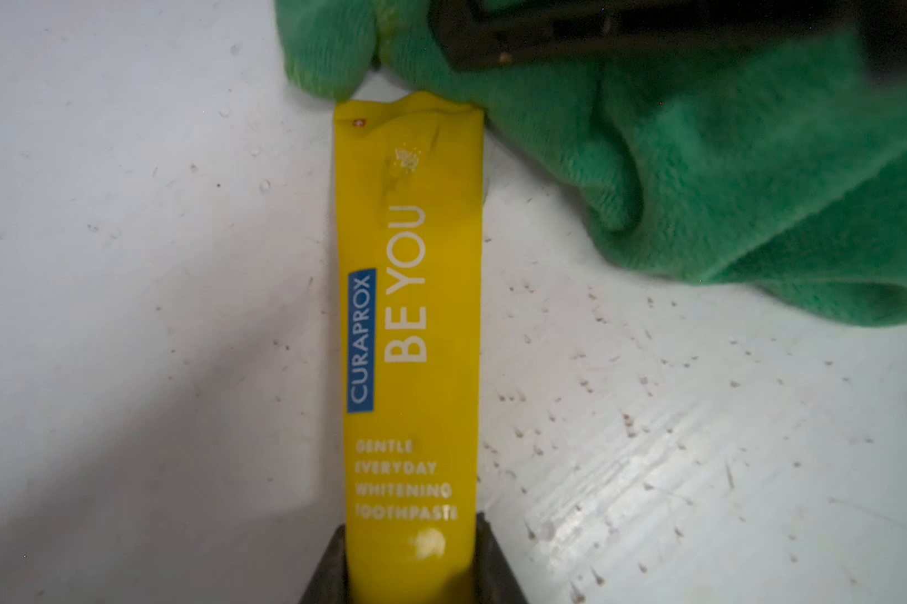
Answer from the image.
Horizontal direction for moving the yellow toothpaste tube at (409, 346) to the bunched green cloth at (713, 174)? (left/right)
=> Right.
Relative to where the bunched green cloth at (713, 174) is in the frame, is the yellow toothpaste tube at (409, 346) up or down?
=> Down.
